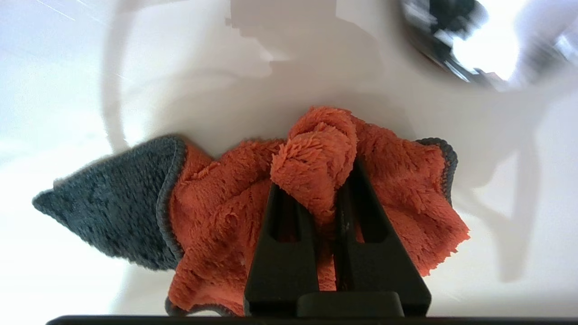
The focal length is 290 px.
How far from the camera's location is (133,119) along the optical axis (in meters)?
0.14

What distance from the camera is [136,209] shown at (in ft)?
0.46

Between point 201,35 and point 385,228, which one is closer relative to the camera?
point 385,228

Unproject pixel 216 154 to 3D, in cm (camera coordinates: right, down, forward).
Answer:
(-3.5, -0.6, 14.0)

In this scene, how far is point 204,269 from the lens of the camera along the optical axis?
4.43 inches

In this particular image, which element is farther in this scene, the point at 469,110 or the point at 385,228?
the point at 469,110

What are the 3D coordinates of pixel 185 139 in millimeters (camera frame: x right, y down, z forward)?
(-49, -13, 139)

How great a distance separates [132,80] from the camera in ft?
0.43

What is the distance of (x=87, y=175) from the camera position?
13.9cm

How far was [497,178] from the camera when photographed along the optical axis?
133 millimetres

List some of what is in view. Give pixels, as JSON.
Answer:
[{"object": "orange-red towel", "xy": [216, 212]}]

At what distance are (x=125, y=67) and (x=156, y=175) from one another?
0.05 meters

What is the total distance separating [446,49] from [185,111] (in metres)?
0.11

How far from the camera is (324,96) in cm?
12.6

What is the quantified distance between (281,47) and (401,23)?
0.05m

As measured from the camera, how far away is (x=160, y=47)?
4.90 inches

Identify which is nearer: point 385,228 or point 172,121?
point 385,228

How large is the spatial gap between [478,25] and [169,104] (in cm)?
13.0
